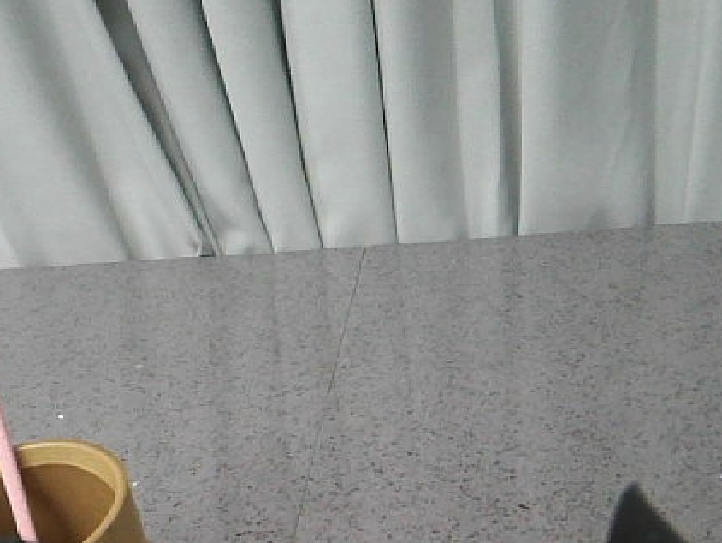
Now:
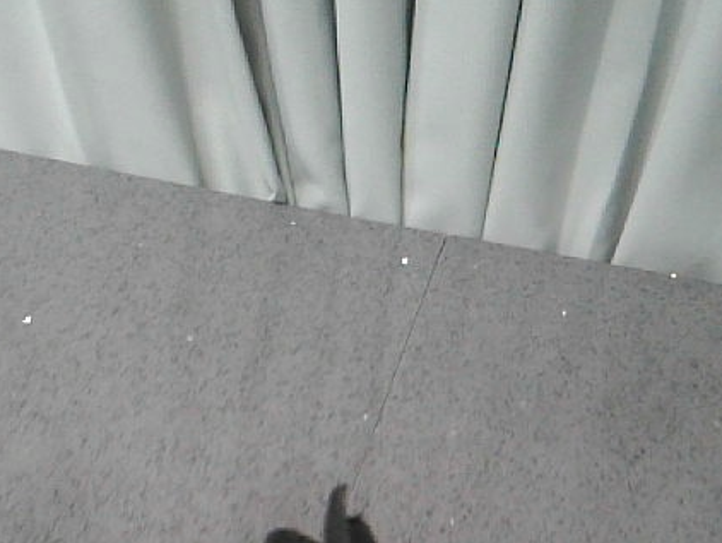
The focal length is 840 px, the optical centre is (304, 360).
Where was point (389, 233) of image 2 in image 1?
[312, 256]
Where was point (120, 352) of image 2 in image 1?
[73, 389]
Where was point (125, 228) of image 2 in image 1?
[64, 302]
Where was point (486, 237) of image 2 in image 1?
[402, 238]
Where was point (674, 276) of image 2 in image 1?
[578, 231]
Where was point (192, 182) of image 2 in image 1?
[122, 258]
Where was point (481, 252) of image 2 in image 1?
[399, 251]
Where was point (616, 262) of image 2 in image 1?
[523, 232]
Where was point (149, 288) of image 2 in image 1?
[94, 339]
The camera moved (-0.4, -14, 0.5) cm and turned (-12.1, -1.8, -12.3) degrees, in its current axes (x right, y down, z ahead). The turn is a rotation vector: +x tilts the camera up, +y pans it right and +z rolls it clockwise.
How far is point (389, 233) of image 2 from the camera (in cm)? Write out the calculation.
In image 1: (312, 256)
Lens distortion: small
Without the rotation = (312, 256) rotated by (12.1, 1.8, 12.3) degrees = (382, 77)
Shift in y = 77 - 233 = -156 px
Pixels from centre = 77 - 360 = -283 px
Depth = (focal length · move down - pixels from centre · move ahead) / shift = (840 · (-14) - (-283) · 0.5) / (-156) = (-11760 - (-141.5)) / (-156) = -11618.5 / (-156) = 74.5 cm
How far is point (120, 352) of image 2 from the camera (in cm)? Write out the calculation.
In image 1: (73, 389)
Lens distortion: small
Without the rotation = (73, 389) rotated by (12.1, 1.8, 12.3) degrees = (115, 164)
Shift in y = 164 - 352 = -188 px
Pixels from centre = 164 - 360 = -196 px
Depth = (focal length · move down - pixels from centre · move ahead) / shift = (840 · (-14) - (-196) · 0.5) / (-188) = (-11760 - (-98)) / (-188) = -11662 / (-188) = 62.0 cm
